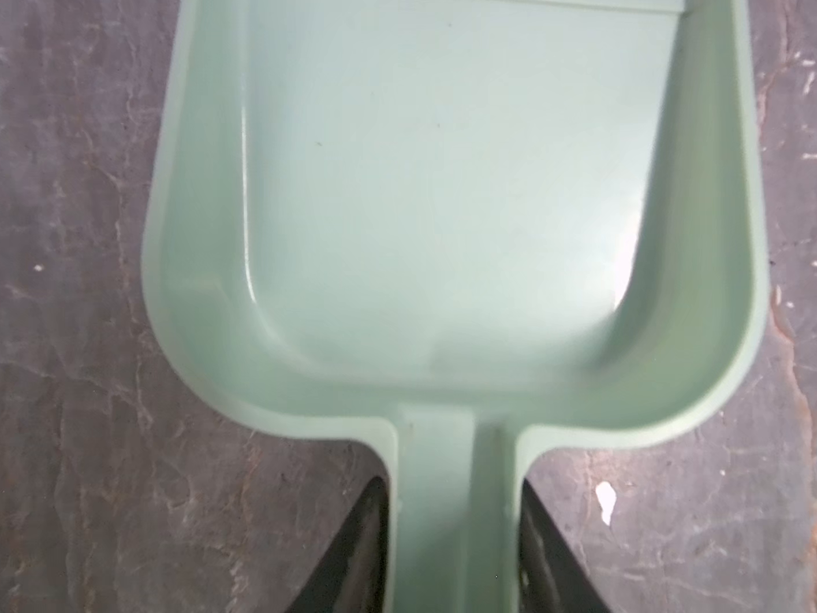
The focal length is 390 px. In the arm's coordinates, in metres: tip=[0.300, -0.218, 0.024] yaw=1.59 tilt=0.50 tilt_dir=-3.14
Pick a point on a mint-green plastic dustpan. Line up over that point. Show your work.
Mint-green plastic dustpan: pixel (455, 264)
Going straight down, the gripper lands at: (445, 495)
Error right in the picture ≈ 0.003 m
Error up in the picture ≈ 0.053 m
Picture right, in the arm's axes = (cos(yaw), sin(yaw)) = (cos(1.59), sin(1.59)) = (-0.019, 1.000)
Picture up, in the arm's axes = (-sin(yaw), cos(yaw)) = (-1.000, -0.019)
Move = error right * picture right + error up * picture up = 0.003 * (-0.019, 1.000) + 0.053 * (-1.000, -0.019) = (-0.053, 0.002) m
Target = tip + move = (0.300, -0.218) + (-0.053, 0.002) = (0.247, -0.216) m
Length of the move = sqrt((-0.053)^2 + 0.002^2) = 0.053 m
Lined up already (within 0.02 m)? 0.053 >= 0.02, so no
